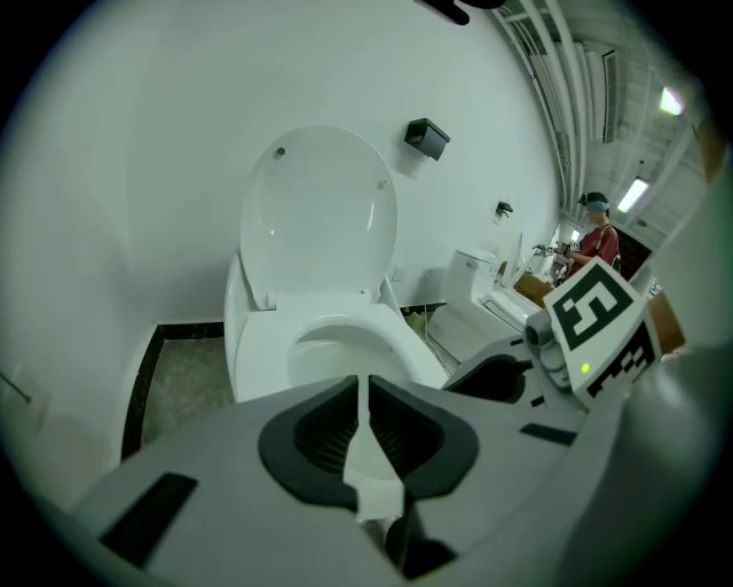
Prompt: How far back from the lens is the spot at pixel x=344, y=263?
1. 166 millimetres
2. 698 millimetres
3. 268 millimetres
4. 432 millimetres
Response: 4. 432 millimetres

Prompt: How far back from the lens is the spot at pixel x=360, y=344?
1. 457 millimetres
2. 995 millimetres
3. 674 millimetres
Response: 1. 457 millimetres

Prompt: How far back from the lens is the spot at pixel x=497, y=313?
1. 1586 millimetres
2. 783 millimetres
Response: 2. 783 millimetres

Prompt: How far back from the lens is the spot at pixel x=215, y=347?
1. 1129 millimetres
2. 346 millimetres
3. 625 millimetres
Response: 3. 625 millimetres

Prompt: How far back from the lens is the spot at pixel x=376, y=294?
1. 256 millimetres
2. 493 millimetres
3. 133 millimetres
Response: 2. 493 millimetres

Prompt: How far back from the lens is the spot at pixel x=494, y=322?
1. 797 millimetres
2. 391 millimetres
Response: 1. 797 millimetres

